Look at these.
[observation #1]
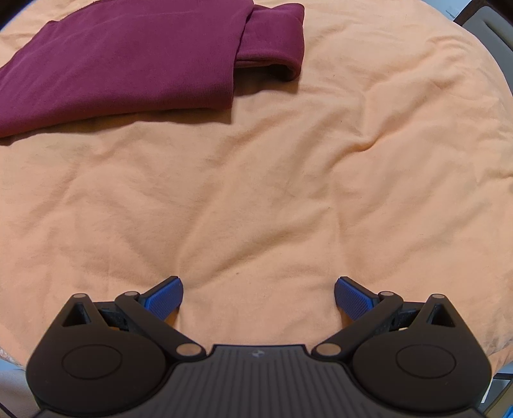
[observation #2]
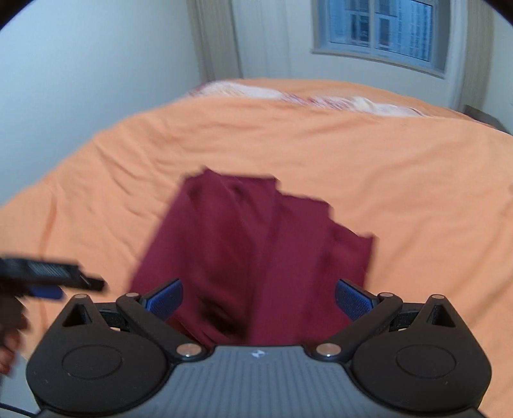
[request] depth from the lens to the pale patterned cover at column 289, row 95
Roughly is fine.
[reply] 68 centimeters
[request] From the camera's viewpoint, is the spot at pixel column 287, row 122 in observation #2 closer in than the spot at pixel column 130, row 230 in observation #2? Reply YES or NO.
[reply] NO
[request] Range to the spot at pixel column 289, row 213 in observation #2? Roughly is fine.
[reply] 36 centimeters
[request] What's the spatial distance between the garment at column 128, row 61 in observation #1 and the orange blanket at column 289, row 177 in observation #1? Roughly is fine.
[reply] 18 centimeters
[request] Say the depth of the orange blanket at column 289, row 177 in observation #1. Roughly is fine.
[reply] 16 centimeters
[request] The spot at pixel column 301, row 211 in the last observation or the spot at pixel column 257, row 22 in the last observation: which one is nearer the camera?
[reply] the spot at pixel column 301, row 211 in the last observation
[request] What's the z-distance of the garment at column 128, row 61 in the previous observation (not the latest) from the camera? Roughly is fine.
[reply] 15 centimeters
